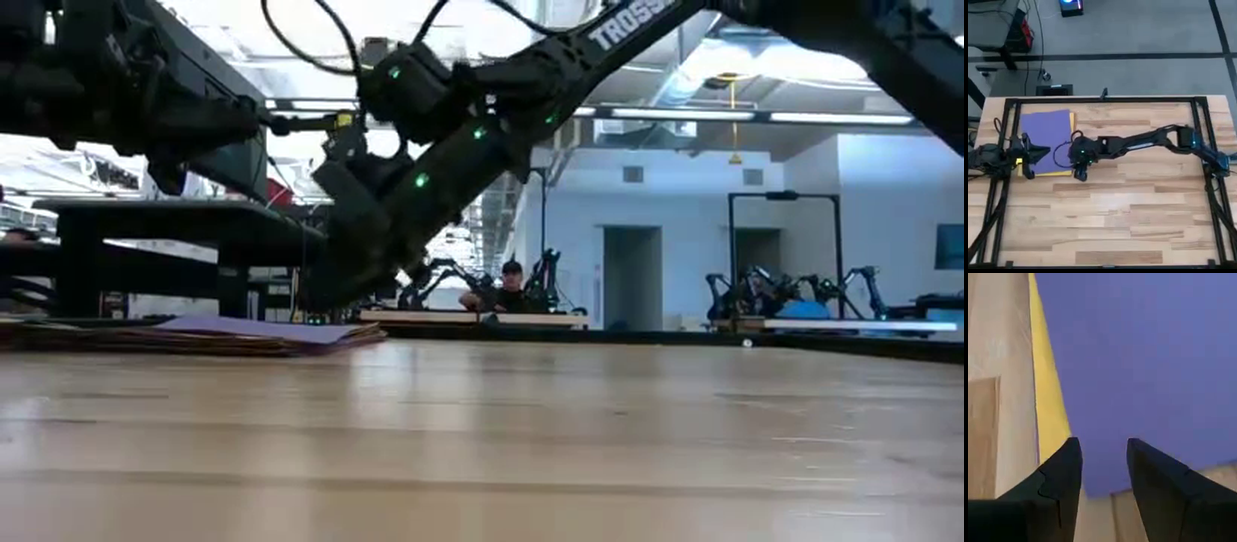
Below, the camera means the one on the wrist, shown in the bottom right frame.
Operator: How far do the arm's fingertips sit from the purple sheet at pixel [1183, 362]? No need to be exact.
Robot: 0.08 m.
